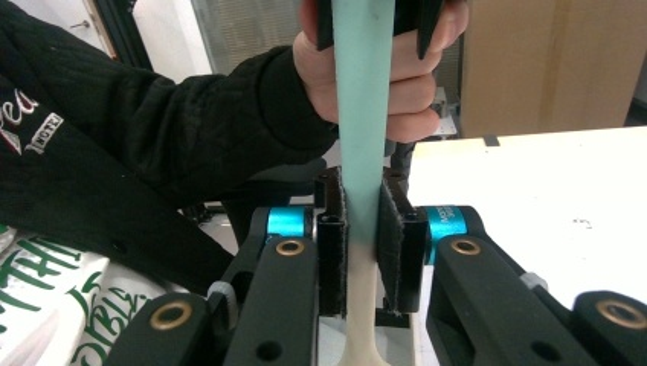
Is the point at (78, 61) or is the point at (171, 64) the farther one from the camera?
1. the point at (78, 61) 2. the point at (171, 64)
2

Length of the straight line joining the point at (486, 173) and the point at (238, 41)?
1. 40.4 inches 2. 82.5 inches
2

Given the point at (486, 173) and the point at (211, 55), return the one farther from the camera.
1. the point at (486, 173) 2. the point at (211, 55)
2

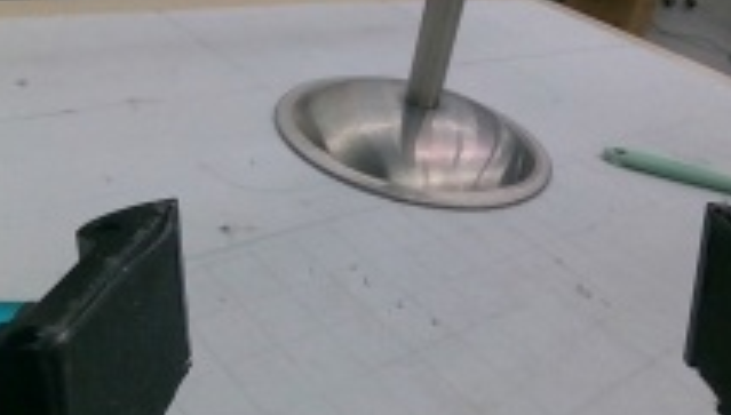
Is the point at (18, 231) or is the point at (684, 169) the farther one from the camera?
1. the point at (684, 169) 2. the point at (18, 231)
1

Length of the straight line joining the point at (684, 169) and the point at (176, 5)?
1. 13.6 inches 2. 7.4 inches
1

Given the point at (334, 56) and the point at (636, 29), return the one farther from the camera.
1. the point at (636, 29) 2. the point at (334, 56)
1

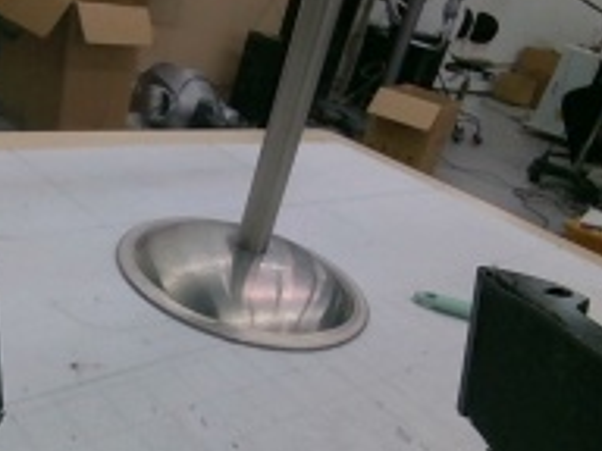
Is the point at (399, 133) or is the point at (145, 192) the farther one from the camera?
1. the point at (399, 133) 2. the point at (145, 192)
1

Length of the straight line joining the point at (230, 1) and the point at (387, 339)?
1. 73.6 inches 2. 120.6 inches 3. 44.9 inches 4. 197.5 inches
2

Given the point at (481, 64) and the point at (230, 1), return the one farther from the camera.
1. the point at (481, 64) 2. the point at (230, 1)
1

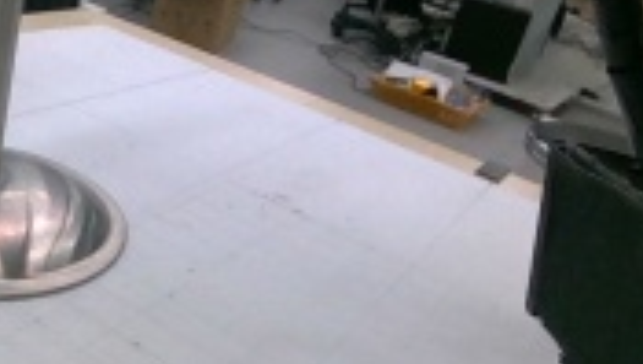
Is the point at (608, 266) or is the point at (413, 126) the farther one from the camera?
1. the point at (413, 126) 2. the point at (608, 266)
1

Length of the straight line joining the point at (409, 27) and the point at (479, 104)?
1. 17.4 inches 2. 28.2 inches
2

Given the point at (409, 27) and the point at (519, 310), return the one farther from the camera.
1. the point at (409, 27) 2. the point at (519, 310)
1

